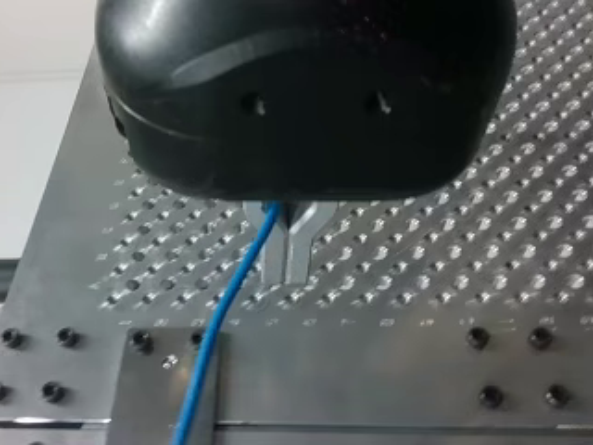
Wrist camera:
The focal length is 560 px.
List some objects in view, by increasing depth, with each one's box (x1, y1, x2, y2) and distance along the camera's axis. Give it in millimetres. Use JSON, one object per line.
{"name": "black bolt", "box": [545, 384, 571, 408], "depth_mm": 262}
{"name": "black bolt", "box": [478, 386, 504, 410], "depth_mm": 267}
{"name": "gray metal bracket", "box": [107, 328, 219, 445], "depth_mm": 282}
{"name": "black bolt", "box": [528, 326, 554, 350], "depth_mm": 283}
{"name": "black bolt", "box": [465, 326, 491, 350], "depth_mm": 285}
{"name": "black bolt", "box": [41, 382, 67, 404], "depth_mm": 286}
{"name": "black bolt", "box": [130, 330, 152, 354], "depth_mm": 294}
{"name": "black bolt", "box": [0, 328, 24, 349], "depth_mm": 302}
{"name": "black bolt", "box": [56, 326, 82, 349], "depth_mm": 304}

